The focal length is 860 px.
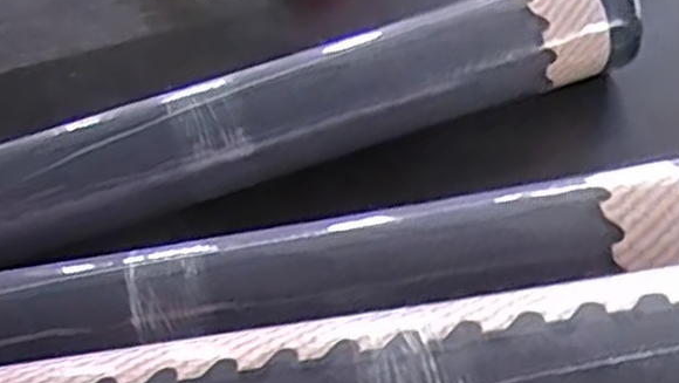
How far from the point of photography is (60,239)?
0.699 meters

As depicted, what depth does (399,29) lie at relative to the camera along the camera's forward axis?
0.759 meters

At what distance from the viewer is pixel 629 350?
422 millimetres

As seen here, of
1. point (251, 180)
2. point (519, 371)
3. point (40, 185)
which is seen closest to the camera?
point (519, 371)

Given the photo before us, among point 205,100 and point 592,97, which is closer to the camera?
point 205,100

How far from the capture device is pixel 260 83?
72.3cm

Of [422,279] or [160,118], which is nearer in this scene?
[422,279]

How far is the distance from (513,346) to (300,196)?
36.9 centimetres

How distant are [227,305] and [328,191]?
0.215m

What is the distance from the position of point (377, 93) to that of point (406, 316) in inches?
13.44

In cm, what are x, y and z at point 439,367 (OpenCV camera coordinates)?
(4.8, 8.5, 42.3)

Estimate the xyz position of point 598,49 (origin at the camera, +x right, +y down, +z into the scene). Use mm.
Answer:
(224, -123, 791)

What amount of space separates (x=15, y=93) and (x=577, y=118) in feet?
1.870

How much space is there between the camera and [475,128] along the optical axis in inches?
31.05

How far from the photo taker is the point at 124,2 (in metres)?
0.989

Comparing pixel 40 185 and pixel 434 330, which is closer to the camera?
pixel 434 330

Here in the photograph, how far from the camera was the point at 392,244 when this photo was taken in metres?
0.594

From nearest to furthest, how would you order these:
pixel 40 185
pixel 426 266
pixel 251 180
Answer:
pixel 426 266, pixel 40 185, pixel 251 180

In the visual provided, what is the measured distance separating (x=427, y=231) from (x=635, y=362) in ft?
0.647

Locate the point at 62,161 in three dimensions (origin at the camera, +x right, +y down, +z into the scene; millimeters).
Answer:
(-221, -25, 673)

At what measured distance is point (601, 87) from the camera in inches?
32.14

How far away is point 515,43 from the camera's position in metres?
0.776

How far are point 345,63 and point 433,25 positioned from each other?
0.276 feet
